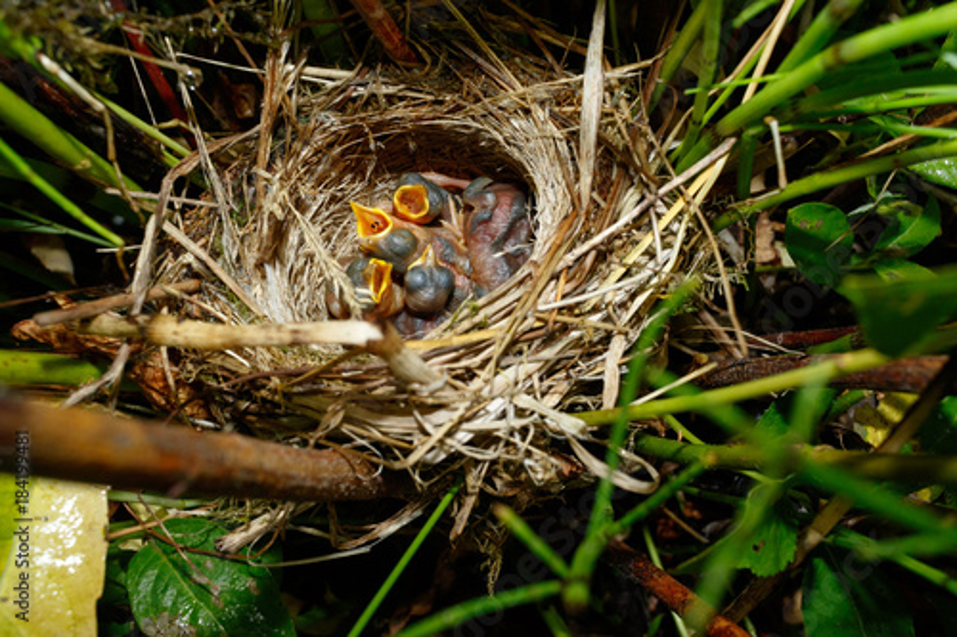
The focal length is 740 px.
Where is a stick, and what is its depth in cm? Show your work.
Location: (111, 303)
Endpoints: (35, 320), (200, 284)
Size in pixels = √((200 − 35)² + (320 − 284)²) = 169 px
Physical size ≈ 3.5 cm
Distance from the camera = focal length × physical size / size in pixels = 740 × 3.5 / 169 = 15.3 cm
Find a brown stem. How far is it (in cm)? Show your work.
Location: (866, 379)
Endpoints: (697, 379), (956, 387)
Size in pixels = √((956 − 697)² + (387 − 379)²) = 259 px
Physical size ≈ 4.7 cm
Distance from the camera = focal length × physical size / size in pixels = 740 × 4.7 / 259 = 13.4 cm
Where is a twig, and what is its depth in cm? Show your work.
Location: (230, 331)
Endpoints: (81, 328), (379, 335)
Size in pixels = √((379 − 81)² + (335 − 328)²) = 298 px
Physical size ≈ 6.1 cm
Distance from the camera = focal length × physical size / size in pixels = 740 × 6.1 / 298 = 15.1 cm
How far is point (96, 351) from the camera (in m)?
0.19
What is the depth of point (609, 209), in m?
0.20
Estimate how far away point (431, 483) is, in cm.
18.2
